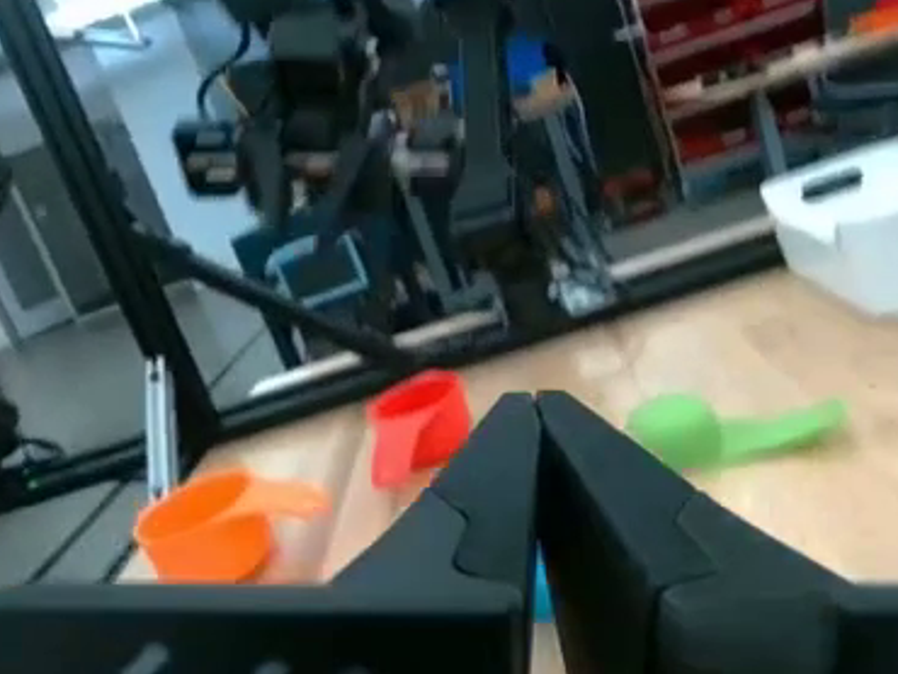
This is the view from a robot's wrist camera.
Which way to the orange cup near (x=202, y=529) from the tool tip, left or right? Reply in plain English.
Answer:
From the hand's current position, the orange cup near (x=202, y=529) is to the left.
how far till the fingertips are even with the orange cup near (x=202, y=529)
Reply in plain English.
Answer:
The remaining forward travel before the fingers are even with the orange cup near (x=202, y=529) is 12.4 in.
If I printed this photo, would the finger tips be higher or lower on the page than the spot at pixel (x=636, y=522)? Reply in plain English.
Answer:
The finger tips are higher in the photo.
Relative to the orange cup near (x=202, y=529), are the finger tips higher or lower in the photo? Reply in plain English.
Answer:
In the photo, the finger tips appear higher than the orange cup near (x=202, y=529).
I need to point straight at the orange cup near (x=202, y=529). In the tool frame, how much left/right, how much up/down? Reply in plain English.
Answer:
The sideways and vertical offset from the gripper's axis to the orange cup near (x=202, y=529) is 6.6 in left and 10.3 in down.
